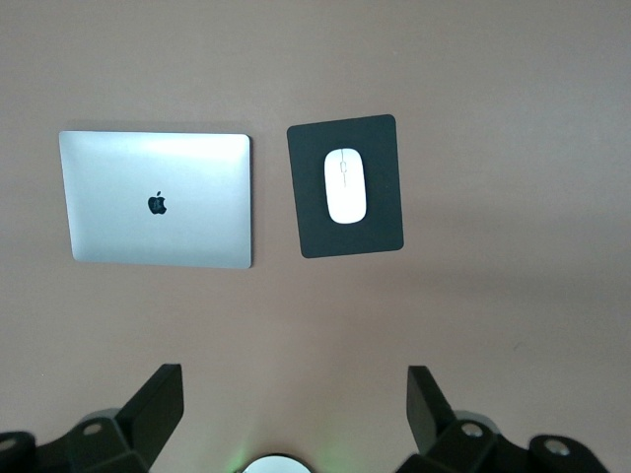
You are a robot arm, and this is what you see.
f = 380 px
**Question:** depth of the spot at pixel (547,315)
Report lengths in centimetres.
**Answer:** 62.0 cm.

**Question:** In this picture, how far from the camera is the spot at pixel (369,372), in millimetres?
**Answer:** 659 mm.

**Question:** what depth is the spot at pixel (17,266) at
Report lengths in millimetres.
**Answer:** 656 mm.

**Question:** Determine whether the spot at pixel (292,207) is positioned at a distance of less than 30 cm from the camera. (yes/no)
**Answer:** No.

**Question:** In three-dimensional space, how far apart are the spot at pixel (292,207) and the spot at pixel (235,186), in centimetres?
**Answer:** 9.5 cm.

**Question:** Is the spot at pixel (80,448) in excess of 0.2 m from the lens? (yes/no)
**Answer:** No.

